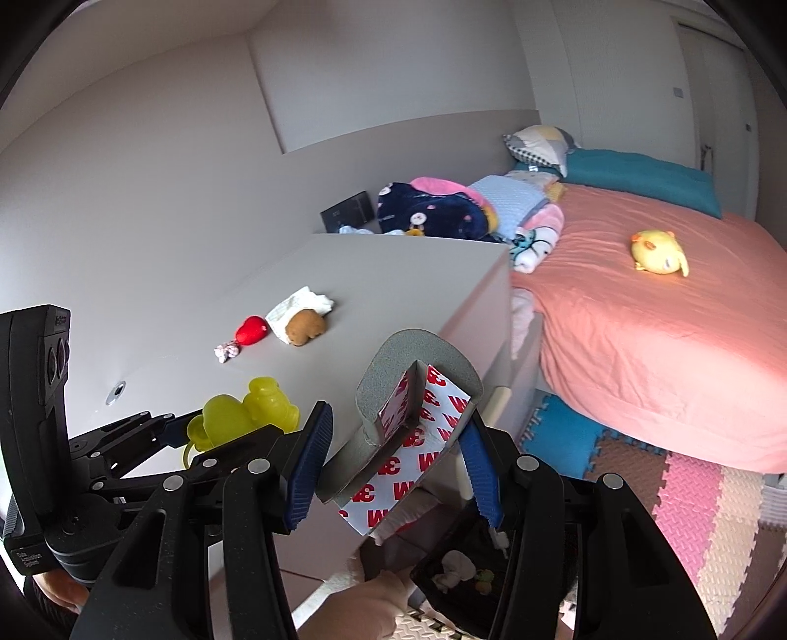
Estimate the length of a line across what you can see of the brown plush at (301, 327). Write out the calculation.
Physical span ≈ 4.6 cm
Endpoints: (287, 336), (321, 316)
Span in pixels = sqrt((321 - 287)^2 + (336 - 316)^2) = 39 px
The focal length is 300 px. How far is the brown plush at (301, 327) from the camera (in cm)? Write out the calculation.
Distance = focal length * physical span / span in pixels = 300 * 4.6 / 39 = 35.4 cm
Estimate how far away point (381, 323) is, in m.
0.342
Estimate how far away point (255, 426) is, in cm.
15.7
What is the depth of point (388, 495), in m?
0.102
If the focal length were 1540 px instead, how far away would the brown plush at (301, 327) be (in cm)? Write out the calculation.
Distance = focal length * physical span / span in pixels = 1540 * 4.6 / 39 = 181.6 cm
